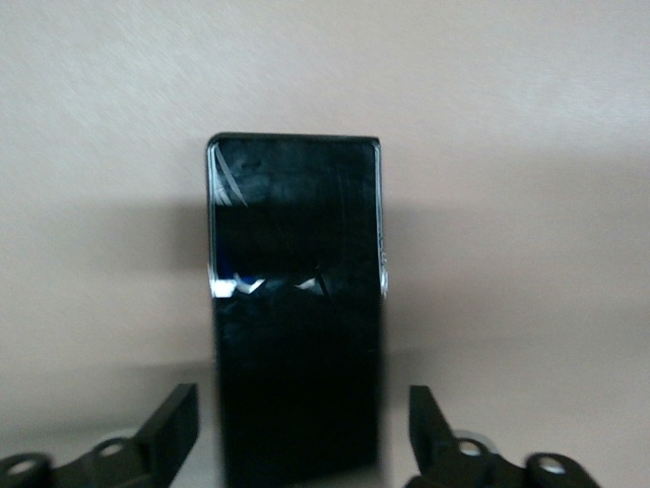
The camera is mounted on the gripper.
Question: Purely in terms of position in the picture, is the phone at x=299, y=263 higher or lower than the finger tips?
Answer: higher

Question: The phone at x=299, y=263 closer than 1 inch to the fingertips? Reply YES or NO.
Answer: NO

